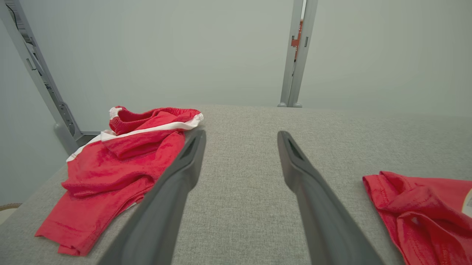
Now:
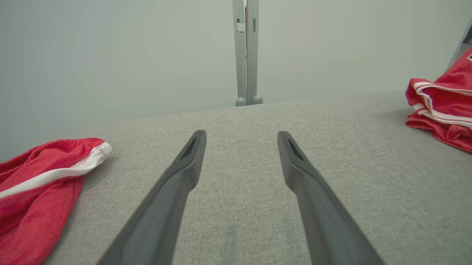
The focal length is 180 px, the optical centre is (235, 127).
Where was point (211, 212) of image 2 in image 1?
[272, 164]
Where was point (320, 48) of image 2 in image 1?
[364, 68]
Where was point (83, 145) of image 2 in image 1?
[190, 112]
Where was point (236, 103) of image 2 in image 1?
[277, 107]
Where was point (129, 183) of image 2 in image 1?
[215, 141]
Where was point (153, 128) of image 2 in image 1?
[224, 112]
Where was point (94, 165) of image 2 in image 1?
[196, 125]
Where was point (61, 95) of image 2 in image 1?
[142, 79]
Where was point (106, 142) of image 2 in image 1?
[201, 113]
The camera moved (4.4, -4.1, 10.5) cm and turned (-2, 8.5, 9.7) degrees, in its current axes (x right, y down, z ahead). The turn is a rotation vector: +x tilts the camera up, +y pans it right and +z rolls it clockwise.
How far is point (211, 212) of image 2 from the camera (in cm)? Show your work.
Same point in image 1: (272, 164)
Lens distortion: small
Corrected for the turn = (272, 164) rotated by (2, -8.5, -9.7) degrees = (250, 152)
Shift in y = 152 − 212 = -60 px
Pixels from centre = 152 − 127 = 25 px
Depth = (focal length × move down − pixels from centre × move ahead) ÷ shift = (180 × (-4.1) − 25 × 10.5) ÷ (-60) = (-738 − 262.5) ÷ (-60) = -1000.5 ÷ (-60) = 16.7 cm
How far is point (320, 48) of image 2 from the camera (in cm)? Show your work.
Same point in image 1: (364, 68)
Lens distortion: small
Corrected for the turn = (364, 68) rotated by (2, -8.5, -9.7) degrees = (318, 49)
Shift in x = 318 − 320 = -2 px, too small to triangulate
Estimated depth ≈ 63.9 cm
